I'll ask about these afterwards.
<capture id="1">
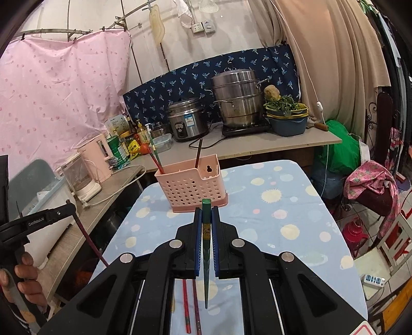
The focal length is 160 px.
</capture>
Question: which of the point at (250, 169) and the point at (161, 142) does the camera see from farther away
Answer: the point at (161, 142)

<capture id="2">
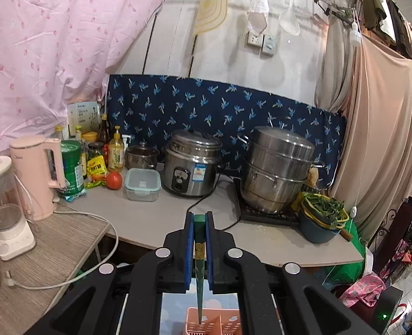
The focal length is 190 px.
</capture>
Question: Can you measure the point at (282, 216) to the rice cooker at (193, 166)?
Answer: roughly 43.4 cm

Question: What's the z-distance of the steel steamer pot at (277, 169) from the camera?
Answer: roughly 64.8 cm

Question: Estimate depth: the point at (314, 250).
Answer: roughly 59.8 cm

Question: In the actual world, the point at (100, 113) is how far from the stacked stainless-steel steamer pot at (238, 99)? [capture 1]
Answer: roughly 102.0 cm

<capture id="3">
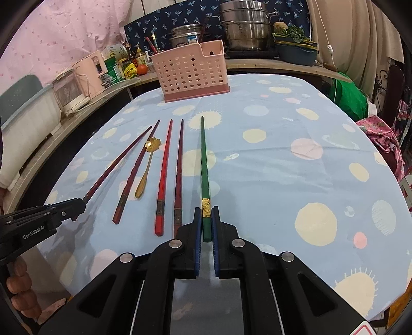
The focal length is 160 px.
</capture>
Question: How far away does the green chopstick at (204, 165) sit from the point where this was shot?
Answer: roughly 17.6 cm

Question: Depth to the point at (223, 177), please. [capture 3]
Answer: roughly 18.1 cm

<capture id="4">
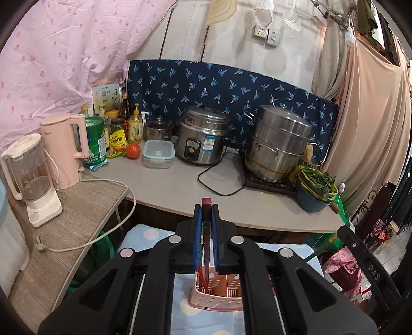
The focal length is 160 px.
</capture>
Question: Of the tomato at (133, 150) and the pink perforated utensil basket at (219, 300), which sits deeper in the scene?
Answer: the tomato

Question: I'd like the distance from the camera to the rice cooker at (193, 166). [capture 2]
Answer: roughly 73.8 cm

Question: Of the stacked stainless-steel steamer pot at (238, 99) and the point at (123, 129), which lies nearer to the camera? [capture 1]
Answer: the stacked stainless-steel steamer pot at (238, 99)

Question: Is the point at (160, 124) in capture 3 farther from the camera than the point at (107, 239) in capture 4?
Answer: nope

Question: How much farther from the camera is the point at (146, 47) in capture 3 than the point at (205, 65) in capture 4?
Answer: 18.1 cm

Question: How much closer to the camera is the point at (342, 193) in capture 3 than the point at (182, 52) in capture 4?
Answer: 71.3 cm

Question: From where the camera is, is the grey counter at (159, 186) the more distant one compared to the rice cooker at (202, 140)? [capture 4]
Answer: nope

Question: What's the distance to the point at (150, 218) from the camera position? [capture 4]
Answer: roughly 65.2 cm

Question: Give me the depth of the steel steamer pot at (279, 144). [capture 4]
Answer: roughly 60.1 cm

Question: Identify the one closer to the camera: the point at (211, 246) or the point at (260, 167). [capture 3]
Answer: the point at (211, 246)

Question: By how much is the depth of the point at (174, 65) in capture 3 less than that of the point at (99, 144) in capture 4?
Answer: 21.5 cm

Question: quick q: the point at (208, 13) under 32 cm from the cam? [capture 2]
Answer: nope

